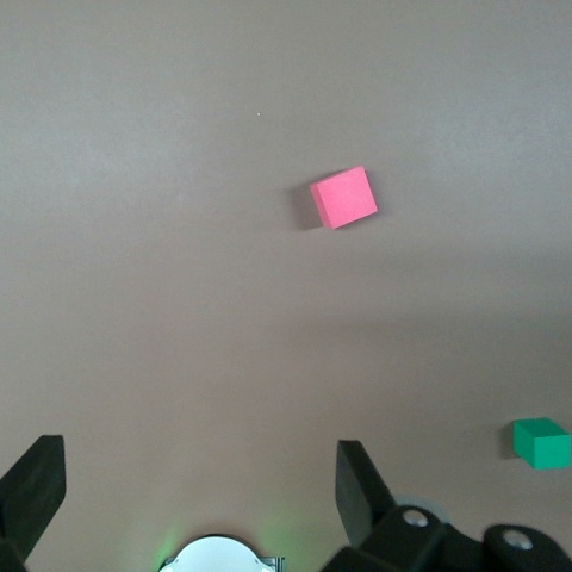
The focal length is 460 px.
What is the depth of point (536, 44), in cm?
57.5
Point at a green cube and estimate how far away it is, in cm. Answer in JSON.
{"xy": [540, 440], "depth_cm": 62.6}
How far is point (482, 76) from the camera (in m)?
0.584
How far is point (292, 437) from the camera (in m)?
0.690
